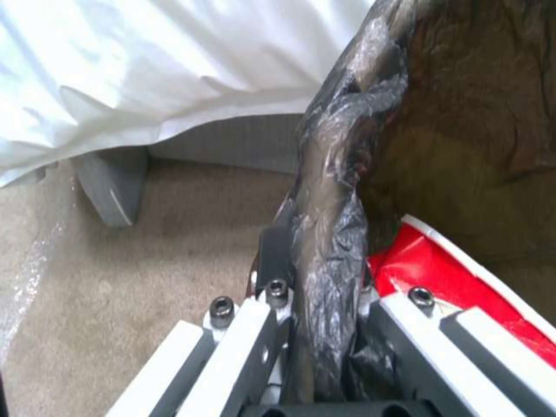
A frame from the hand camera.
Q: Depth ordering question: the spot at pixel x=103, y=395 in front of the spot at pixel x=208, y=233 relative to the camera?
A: Yes.
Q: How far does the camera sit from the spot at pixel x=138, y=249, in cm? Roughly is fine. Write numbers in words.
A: Forty-five centimetres.
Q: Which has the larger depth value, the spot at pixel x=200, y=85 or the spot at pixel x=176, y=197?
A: The spot at pixel x=176, y=197.
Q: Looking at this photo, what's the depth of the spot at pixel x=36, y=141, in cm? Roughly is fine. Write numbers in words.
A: Twenty-eight centimetres.
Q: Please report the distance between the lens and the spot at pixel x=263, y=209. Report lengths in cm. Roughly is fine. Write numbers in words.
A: Forty-nine centimetres.
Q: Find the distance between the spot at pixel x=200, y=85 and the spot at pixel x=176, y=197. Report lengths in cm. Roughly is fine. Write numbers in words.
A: Twenty-seven centimetres.
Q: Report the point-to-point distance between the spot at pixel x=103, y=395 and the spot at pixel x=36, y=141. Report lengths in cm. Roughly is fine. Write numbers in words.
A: Twenty-four centimetres.
